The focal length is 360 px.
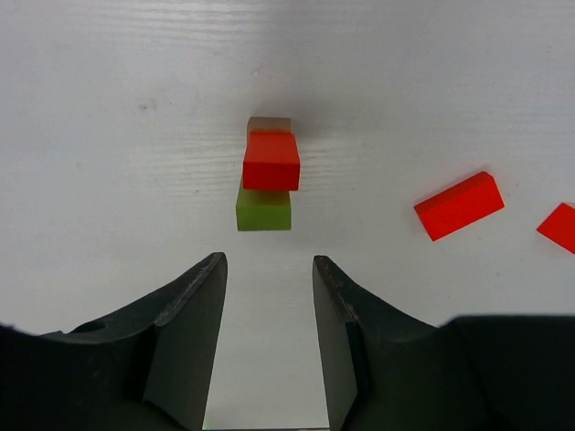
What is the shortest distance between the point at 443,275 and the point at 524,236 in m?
0.06

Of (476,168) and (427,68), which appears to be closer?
(427,68)

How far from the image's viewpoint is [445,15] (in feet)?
0.62

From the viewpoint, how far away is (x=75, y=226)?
0.808 feet

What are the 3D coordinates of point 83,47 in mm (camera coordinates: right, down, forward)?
(-112, -93, 194)

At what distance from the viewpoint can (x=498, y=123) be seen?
21.7cm

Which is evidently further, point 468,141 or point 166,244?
point 166,244

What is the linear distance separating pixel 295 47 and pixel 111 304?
23.4 centimetres

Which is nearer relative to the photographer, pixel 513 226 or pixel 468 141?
pixel 468 141

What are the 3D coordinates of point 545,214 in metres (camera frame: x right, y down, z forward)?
(0.179, -0.001, 0.248)

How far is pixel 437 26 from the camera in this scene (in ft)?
0.63

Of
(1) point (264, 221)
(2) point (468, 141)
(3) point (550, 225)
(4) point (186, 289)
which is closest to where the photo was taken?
(4) point (186, 289)

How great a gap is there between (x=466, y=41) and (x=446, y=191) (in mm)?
89

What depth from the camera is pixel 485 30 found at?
194mm

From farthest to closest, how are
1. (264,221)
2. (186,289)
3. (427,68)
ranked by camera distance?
(427,68)
(264,221)
(186,289)

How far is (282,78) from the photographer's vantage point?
0.20 metres

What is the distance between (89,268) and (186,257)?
7.6cm

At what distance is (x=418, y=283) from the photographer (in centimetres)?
27.4

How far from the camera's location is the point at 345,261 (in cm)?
26.4

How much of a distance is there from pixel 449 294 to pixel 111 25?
290 millimetres

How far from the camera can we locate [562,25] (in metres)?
0.19

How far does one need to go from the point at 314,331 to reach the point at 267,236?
3.94 inches

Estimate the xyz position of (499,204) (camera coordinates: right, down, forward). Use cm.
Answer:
(13.5, -0.7, 22.8)
